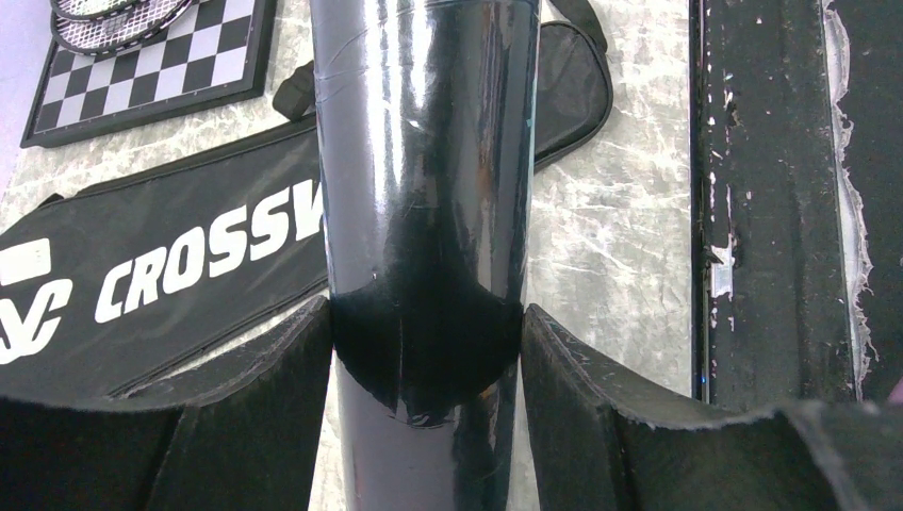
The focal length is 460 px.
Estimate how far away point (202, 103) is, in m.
0.427
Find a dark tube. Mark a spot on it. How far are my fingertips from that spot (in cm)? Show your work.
Where the fingertips would meet: at (431, 312), depth ≈ 14.9 cm
Dark tube: at (427, 192), depth ≈ 11.5 cm
Ahead = object depth − fingertip depth = 11.5 − 14.9 = -3.4 cm
Right of the fingertips ≈ 0.0 cm
Down from the fingertips ≈ -3.4 cm
Total distance = √(ahead² + right² + down²) = √((-3.4)² + 0.0² + (-3.4)²) = 4.8 cm
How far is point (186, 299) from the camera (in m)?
0.378
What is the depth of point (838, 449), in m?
0.033
